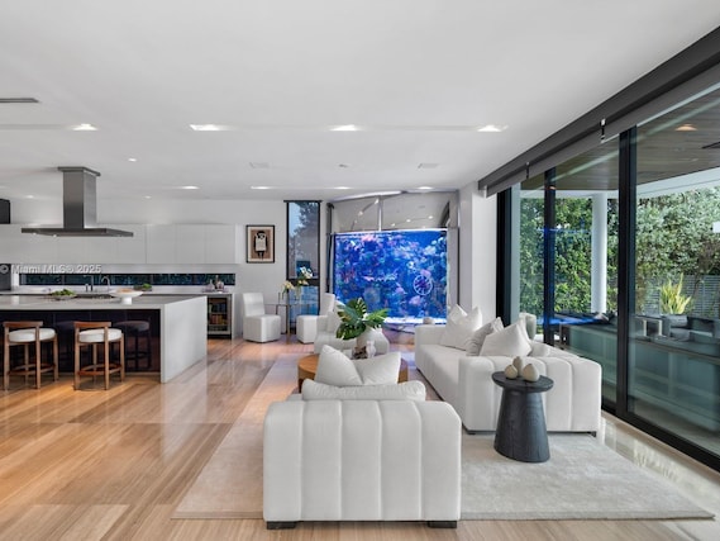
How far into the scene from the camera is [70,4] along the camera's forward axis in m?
2.16

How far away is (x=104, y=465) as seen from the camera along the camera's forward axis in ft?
9.31

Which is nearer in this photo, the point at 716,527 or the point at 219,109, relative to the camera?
the point at 716,527

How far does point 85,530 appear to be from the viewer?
2136mm

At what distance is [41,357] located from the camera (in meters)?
5.09

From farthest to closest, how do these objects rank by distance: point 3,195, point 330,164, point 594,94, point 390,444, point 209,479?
1. point 3,195
2. point 330,164
3. point 594,94
4. point 209,479
5. point 390,444

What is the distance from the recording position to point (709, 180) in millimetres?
3097

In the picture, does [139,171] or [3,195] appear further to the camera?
[3,195]

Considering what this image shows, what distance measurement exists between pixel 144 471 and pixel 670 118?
4381 mm

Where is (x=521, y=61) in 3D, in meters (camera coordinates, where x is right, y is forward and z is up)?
(1.02, 2.85, 1.32)

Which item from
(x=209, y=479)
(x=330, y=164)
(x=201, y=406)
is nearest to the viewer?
(x=209, y=479)

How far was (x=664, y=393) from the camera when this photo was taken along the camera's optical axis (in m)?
3.40

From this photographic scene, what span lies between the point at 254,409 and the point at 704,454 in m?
3.34

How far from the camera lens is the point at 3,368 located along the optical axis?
16.8 feet

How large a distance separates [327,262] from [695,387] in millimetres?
6188

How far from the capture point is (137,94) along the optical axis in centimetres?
331

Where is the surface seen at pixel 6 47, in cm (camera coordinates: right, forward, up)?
(-210, 258, 133)

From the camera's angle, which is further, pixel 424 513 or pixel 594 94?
pixel 594 94

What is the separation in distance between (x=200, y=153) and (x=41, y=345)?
2.96 metres

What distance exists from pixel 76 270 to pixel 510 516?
28.3 feet

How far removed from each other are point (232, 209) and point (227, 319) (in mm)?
2127

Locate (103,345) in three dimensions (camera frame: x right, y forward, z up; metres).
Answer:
(-3.07, 5.21, -0.89)

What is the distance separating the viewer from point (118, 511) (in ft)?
7.58
